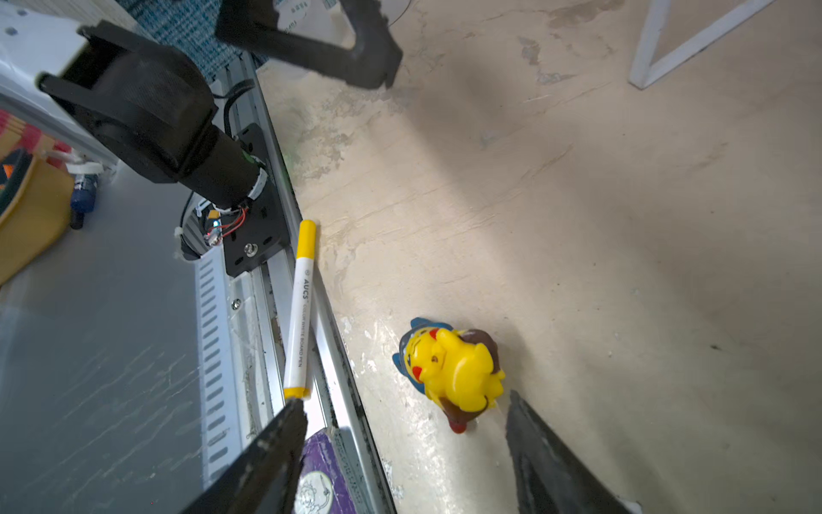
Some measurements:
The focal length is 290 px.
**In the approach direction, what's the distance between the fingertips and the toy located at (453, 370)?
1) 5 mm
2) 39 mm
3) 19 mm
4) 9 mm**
2)

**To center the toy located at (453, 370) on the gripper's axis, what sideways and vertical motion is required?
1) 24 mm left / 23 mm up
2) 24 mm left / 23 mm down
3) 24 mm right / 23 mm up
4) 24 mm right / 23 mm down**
4)

